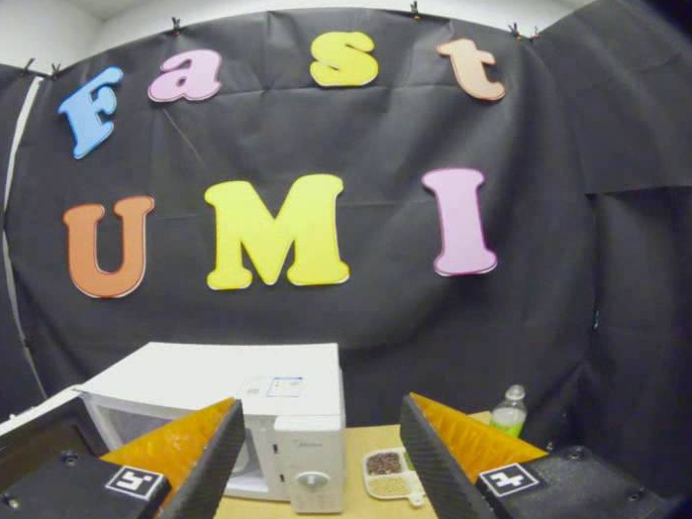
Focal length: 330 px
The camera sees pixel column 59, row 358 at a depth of 66 centimetres.
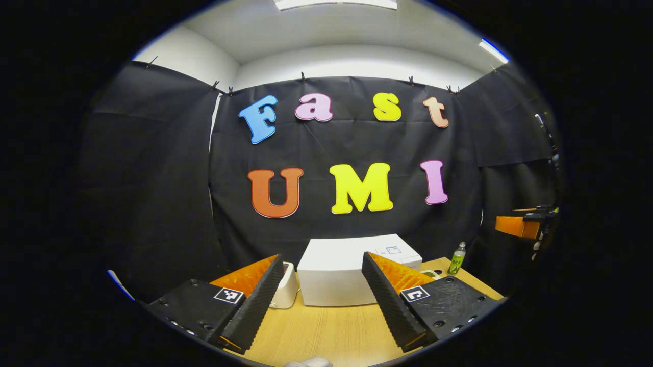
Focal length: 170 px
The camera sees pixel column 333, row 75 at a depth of 90 centimetres.
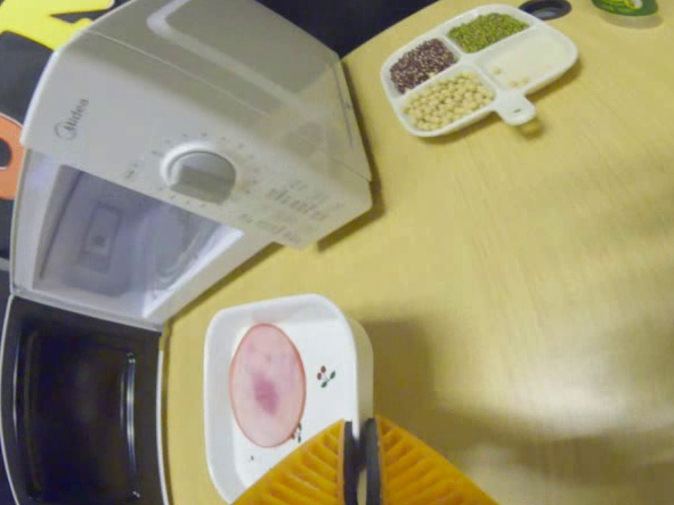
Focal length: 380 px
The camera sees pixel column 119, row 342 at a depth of 43 centimetres.
